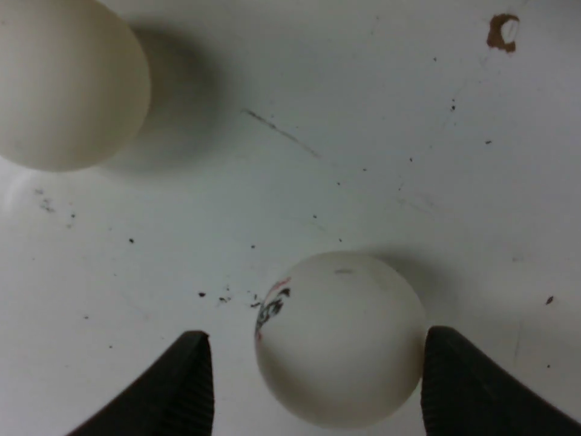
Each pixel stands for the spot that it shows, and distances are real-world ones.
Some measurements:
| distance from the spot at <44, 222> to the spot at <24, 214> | 6 millimeters |
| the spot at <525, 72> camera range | 147 millimeters |
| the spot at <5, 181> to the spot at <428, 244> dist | 114 millimeters |
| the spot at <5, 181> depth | 147 millimeters |
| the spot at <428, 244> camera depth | 149 millimeters |
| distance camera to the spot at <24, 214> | 148 millimeters |
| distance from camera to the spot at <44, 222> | 148 millimeters |
